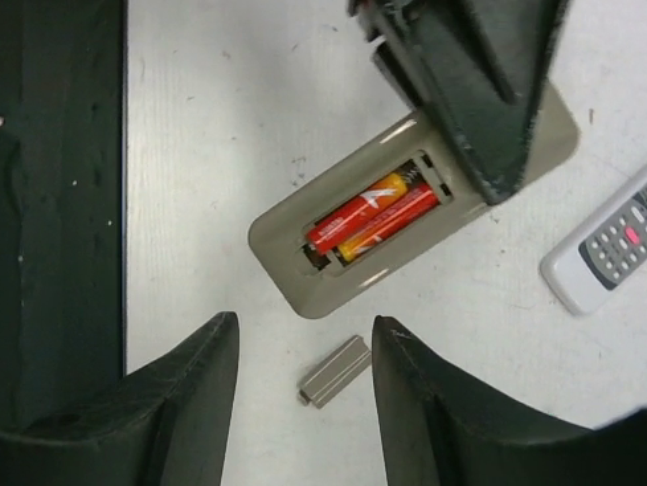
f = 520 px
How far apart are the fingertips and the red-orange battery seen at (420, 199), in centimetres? 7.9 centimetres
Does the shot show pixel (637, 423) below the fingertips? Yep
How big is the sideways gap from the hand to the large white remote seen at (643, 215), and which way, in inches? 9.9 inches right
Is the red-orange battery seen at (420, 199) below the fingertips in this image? Nope
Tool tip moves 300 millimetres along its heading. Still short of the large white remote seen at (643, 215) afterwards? Nope
